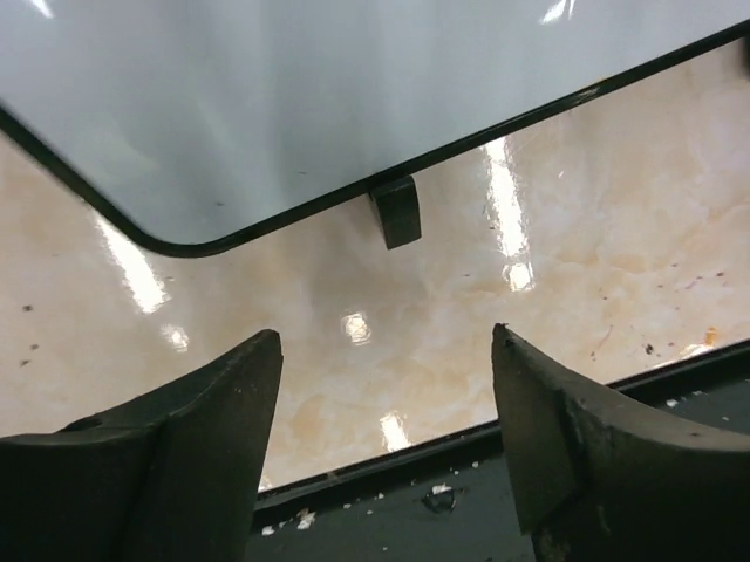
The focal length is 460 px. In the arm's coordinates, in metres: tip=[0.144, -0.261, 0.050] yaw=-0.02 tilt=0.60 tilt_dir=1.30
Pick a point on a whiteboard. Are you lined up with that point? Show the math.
Whiteboard: pixel (212, 116)
Spot straight below the gripper: (370, 303)
Gap right in the image: about -0.043 m
Gap up in the image: about 0.068 m
Image right, in the arm's axes = (cos(yaw), sin(yaw)) = (cos(-0.02), sin(-0.02)) = (1.000, -0.020)
Image up, in the arm's axes = (-sin(yaw), cos(yaw)) = (0.020, 1.000)
Move = gap right * image right + gap up * image up = -0.043 * (1.000, -0.020) + 0.068 * (0.020, 1.000) = (-0.042, 0.069) m
Goal = tip + move = (0.144, -0.261) + (-0.042, 0.069) = (0.102, -0.192) m
Length of the move = sqrt((-0.042)^2 + 0.069^2) = 0.081 m
Lined up (within 0.02 m)? 0.081 >= 0.02, so no
